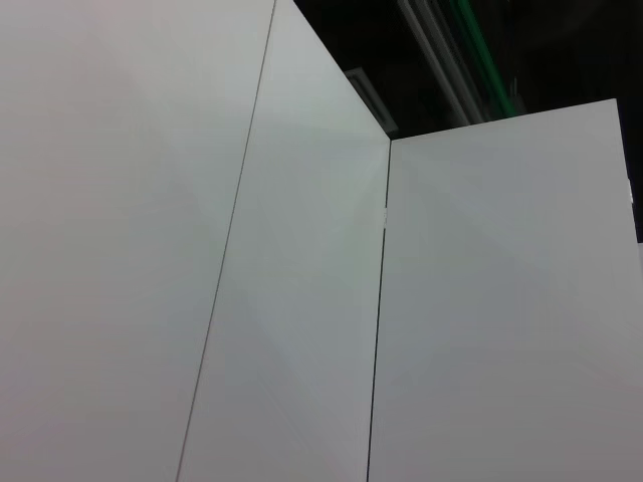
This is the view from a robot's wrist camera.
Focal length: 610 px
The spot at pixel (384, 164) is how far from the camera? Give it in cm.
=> Roughly 123.5cm.
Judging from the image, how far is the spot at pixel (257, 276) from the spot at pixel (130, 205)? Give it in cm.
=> Roughly 21.6cm.
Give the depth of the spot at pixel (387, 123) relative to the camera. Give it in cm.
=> Close to 399.8cm.
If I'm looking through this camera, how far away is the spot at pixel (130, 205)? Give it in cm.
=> Its depth is about 58.6cm.
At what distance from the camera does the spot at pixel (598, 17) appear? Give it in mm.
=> Around 3383mm.
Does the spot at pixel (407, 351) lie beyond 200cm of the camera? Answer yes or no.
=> no
